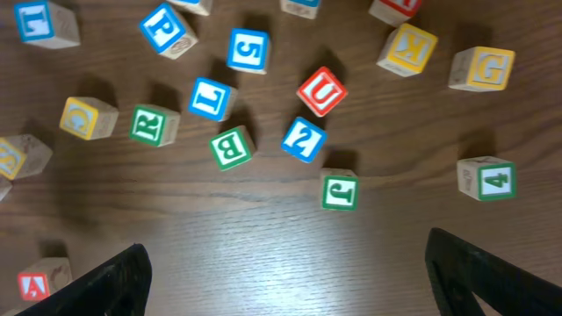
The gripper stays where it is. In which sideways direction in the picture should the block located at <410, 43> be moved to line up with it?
Left
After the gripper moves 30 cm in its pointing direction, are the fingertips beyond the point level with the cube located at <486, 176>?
Yes
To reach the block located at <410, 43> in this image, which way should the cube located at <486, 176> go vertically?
Up
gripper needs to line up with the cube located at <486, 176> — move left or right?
Right
